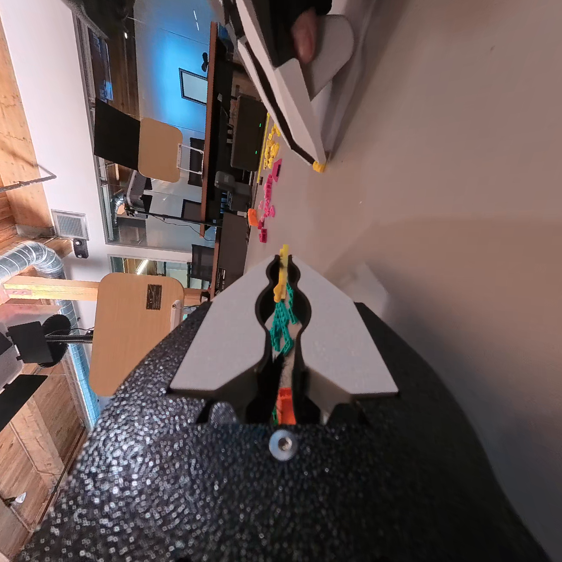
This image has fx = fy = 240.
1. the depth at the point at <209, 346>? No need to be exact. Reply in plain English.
In camera coordinates, the point at <209, 346> has a depth of 8cm.
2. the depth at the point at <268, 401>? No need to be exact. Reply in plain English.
In camera coordinates, the point at <268, 401> has a depth of 22cm.
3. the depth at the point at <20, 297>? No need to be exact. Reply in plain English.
In camera coordinates, the point at <20, 297> has a depth of 261cm.
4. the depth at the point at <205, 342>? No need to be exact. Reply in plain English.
In camera coordinates, the point at <205, 342> has a depth of 8cm.
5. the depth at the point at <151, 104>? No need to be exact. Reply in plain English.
In camera coordinates, the point at <151, 104> has a depth of 308cm.
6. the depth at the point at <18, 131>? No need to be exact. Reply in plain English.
In camera coordinates, the point at <18, 131> has a depth of 283cm.
